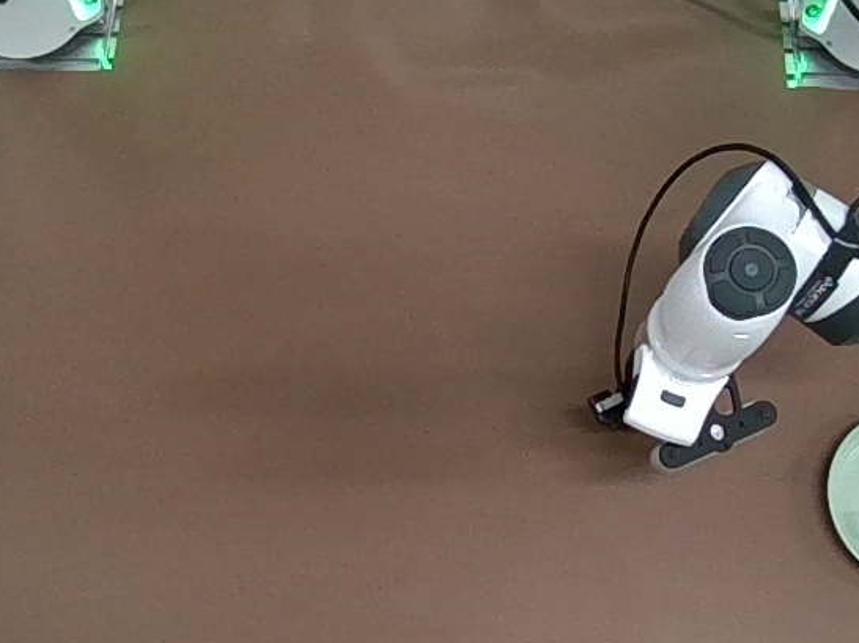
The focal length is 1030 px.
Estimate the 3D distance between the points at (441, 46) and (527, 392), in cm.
45.9
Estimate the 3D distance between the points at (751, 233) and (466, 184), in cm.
51.3
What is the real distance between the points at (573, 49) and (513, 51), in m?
0.073
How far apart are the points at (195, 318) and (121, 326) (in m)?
0.083
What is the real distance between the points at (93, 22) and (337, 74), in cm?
31.9
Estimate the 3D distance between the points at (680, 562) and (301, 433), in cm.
42.2
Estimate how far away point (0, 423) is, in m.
1.110
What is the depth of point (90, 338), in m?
1.142
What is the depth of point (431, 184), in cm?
120.3
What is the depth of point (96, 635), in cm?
103.5
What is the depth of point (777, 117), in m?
1.231
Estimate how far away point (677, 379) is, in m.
0.862
